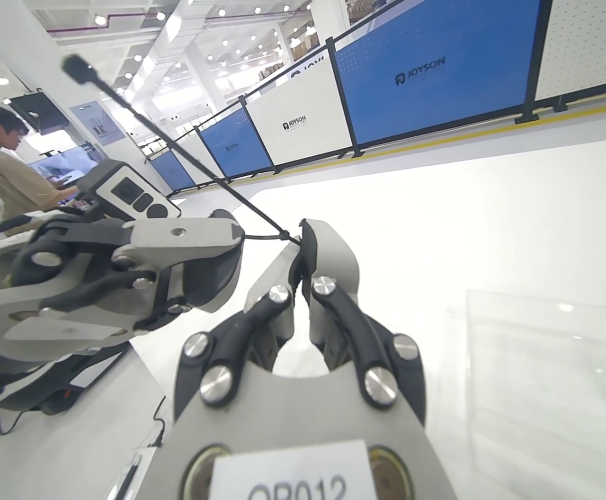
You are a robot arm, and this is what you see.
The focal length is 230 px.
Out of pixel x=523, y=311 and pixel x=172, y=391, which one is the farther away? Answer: Pixel x=172, y=391.
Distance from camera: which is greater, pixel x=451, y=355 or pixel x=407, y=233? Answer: Pixel x=407, y=233.
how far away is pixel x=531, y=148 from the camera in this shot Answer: Around 133.9 cm.
